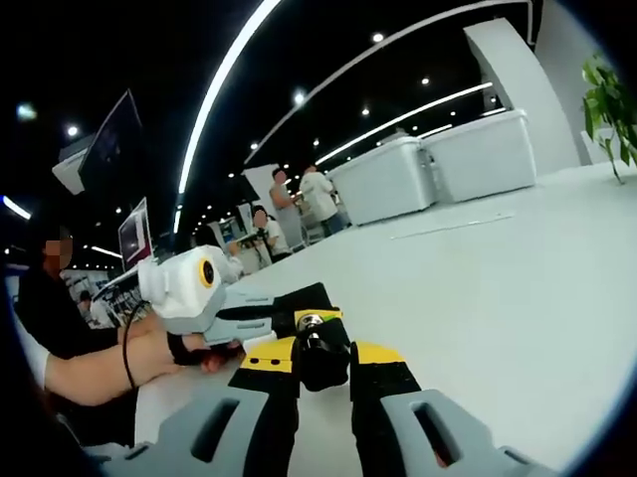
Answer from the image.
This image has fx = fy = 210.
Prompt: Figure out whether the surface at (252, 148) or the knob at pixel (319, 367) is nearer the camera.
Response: knob at pixel (319, 367)

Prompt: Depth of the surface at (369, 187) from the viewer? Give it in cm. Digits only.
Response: 82

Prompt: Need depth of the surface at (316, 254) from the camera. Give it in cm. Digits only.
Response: 65

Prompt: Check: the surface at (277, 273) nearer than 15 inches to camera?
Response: No.

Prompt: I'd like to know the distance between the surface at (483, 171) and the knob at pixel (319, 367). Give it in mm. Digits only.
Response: 710

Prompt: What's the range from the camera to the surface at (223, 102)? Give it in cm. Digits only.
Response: 231

